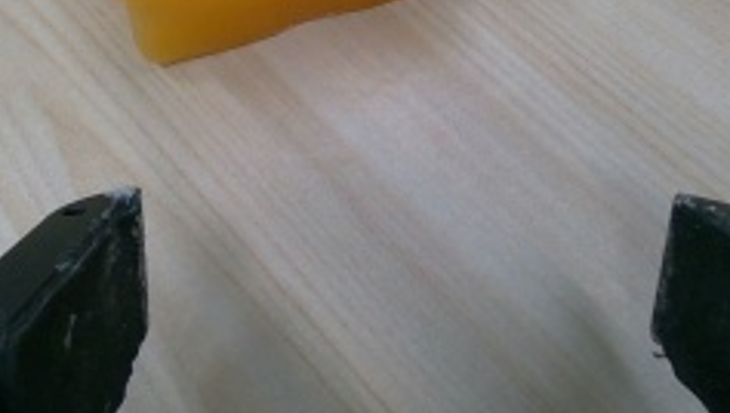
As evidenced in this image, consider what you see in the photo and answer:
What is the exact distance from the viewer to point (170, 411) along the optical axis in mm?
117

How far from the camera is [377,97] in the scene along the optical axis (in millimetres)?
137

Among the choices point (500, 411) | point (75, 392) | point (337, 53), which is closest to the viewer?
point (75, 392)

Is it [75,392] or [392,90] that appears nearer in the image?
[75,392]

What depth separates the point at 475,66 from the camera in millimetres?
139

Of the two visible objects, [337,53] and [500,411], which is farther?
[337,53]

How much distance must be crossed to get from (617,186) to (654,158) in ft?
0.034

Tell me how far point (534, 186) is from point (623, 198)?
0.017 metres

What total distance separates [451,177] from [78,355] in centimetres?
8.1

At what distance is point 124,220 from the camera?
82 millimetres

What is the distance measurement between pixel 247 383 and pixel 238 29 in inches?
2.74

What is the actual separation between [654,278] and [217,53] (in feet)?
0.320

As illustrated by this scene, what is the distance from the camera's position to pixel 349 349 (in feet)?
0.398

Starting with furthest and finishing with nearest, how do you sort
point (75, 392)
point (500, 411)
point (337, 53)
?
point (337, 53), point (500, 411), point (75, 392)

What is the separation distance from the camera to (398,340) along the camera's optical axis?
12.2 centimetres

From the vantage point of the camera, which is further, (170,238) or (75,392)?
(170,238)

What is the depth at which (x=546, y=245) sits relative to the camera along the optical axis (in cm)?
12.8

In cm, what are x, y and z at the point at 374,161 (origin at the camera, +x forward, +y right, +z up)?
(13.3, 0.2, 0.9)

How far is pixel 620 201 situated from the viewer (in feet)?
0.430

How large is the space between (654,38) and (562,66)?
0.022 metres

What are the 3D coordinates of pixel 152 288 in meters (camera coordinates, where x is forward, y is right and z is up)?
(0.124, -0.040, -0.015)

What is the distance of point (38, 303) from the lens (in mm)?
63

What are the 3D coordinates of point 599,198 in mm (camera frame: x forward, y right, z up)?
(131, 45, 2)
